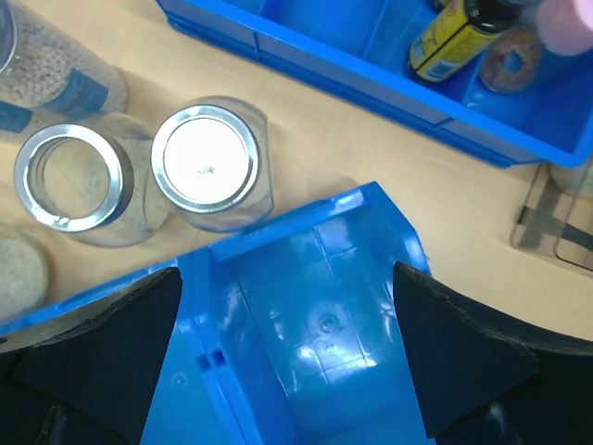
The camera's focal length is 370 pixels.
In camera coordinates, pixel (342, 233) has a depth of 33.7cm.
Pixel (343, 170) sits 33.5cm from the camera.
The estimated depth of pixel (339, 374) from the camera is 35.2cm.
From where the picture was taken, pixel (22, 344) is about 7.6cm away.
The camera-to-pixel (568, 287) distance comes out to 35.5cm.
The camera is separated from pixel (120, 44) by 31.7cm.
